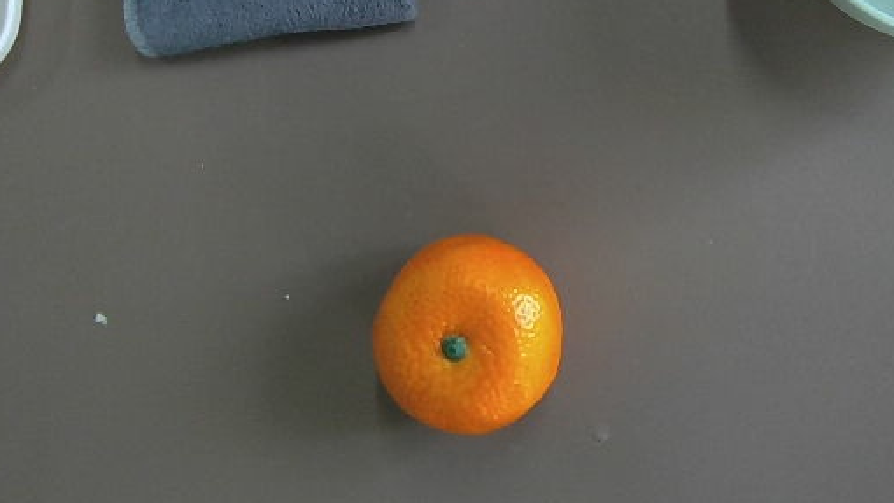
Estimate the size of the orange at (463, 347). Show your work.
Real size ≈ 7.0 cm
Opposite edges: (426, 423), (513, 248)
Size in pixels = √((513 − 426)² + (423 − 248)²) = 195 px
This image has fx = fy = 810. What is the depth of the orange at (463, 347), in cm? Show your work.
Distance from the camera = focal length × real size ÷ size in pixels = 810 × 7.0 ÷ 195 = 29.1 cm
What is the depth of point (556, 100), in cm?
34.1
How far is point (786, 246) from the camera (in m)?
0.328
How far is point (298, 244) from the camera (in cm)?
34.6
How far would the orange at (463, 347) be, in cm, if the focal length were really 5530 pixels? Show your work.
Distance from the camera = focal length × real size ÷ size in pixels = 5530 × 7.0 ÷ 195 = 198.5 cm
